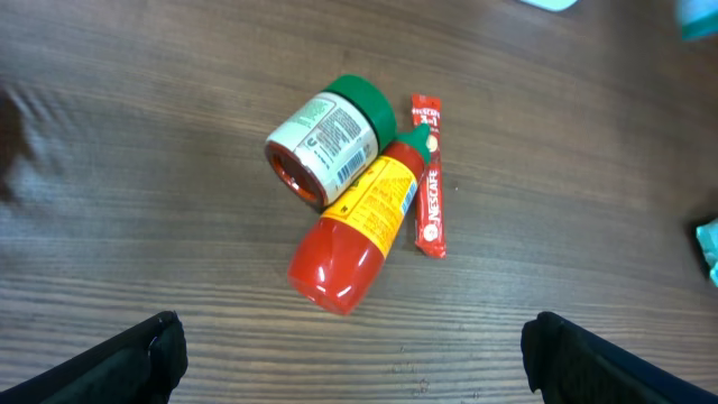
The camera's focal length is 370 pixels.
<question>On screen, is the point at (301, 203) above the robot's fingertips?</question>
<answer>yes</answer>
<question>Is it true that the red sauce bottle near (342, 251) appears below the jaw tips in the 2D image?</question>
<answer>no</answer>
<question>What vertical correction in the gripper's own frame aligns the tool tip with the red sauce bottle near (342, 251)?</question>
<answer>down 0.06 metres</answer>
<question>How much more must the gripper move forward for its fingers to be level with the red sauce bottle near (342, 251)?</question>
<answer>approximately 0.13 metres</answer>
